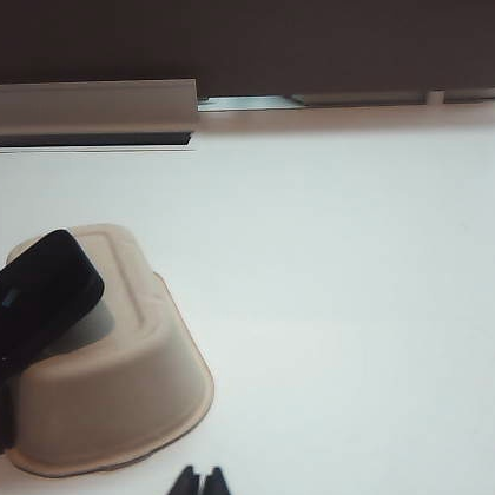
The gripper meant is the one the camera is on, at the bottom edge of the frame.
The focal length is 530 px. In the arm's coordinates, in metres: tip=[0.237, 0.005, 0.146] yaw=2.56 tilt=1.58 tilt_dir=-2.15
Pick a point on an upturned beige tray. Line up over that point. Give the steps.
Upturned beige tray: at (125, 377)
Going straight down, the gripper lands: below the picture
Error right in the picture ≈ -0.060 m
Error up in the picture ≈ 0.138 m
Picture right, in the arm's axes = (cos(yaw), sin(yaw)) = (cos(2.56), sin(2.56)) = (-0.836, 0.549)
Picture up, in the arm's axes = (-sin(yaw), cos(yaw)) = (-0.549, -0.836)
Move = error right * picture right + error up * picture up = -0.060 * (-0.836, 0.549) + 0.138 * (-0.549, -0.836) = (-0.026, -0.148) m
New position = tip + move = (0.237, 0.005) + (-0.026, -0.148) = (0.211, -0.143) m
Distance to move = sqrt((-0.026)^2 + (-0.148)^2) = 0.150 m
Lined up before the move (within 0.02 m)? 0.150 >= 0.02, so no
